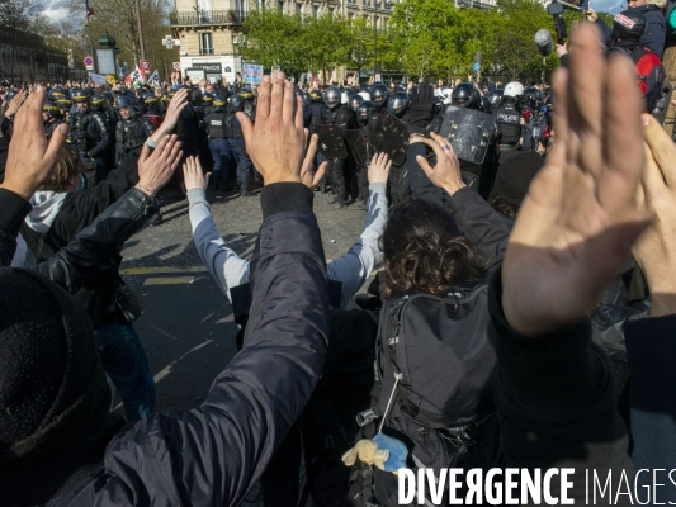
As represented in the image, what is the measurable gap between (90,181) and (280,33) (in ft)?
126

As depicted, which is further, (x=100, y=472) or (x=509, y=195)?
(x=509, y=195)

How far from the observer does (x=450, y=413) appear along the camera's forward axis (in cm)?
148

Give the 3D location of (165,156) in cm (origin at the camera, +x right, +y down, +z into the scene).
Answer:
(-72, -41, 222)

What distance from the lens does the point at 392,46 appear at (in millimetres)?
51006

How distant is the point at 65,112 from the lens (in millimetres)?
11074

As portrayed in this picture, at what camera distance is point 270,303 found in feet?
3.97

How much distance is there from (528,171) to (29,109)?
7.49ft

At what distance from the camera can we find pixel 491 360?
143 cm

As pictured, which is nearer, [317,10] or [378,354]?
[378,354]

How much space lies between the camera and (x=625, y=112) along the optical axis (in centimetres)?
54

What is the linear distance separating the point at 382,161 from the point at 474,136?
8.45ft

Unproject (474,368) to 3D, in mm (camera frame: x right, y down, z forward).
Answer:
(371, 311, 1419)

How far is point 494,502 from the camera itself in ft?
4.13

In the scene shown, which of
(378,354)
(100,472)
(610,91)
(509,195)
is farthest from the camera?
(509,195)

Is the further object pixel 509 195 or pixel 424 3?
pixel 424 3

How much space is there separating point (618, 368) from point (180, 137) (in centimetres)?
864

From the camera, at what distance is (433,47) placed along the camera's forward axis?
3664 cm

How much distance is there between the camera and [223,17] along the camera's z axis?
53094 millimetres

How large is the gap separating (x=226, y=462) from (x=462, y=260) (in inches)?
40.0

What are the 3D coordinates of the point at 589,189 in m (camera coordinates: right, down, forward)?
(0.30, -0.08, 0.61)

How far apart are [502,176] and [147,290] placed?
3.90 meters

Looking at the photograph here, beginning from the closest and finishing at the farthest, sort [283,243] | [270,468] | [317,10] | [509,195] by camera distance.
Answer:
[283,243]
[270,468]
[509,195]
[317,10]
